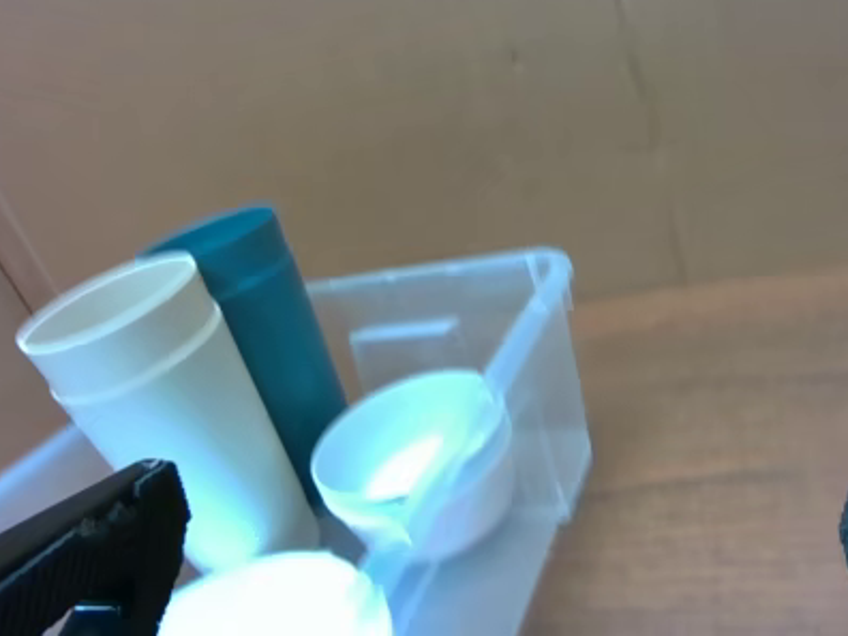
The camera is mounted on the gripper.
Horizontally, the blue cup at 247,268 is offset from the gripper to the left.
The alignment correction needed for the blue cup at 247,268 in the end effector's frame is 0.16 m left and 0.12 m down.
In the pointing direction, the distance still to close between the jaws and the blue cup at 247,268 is 0.31 m.
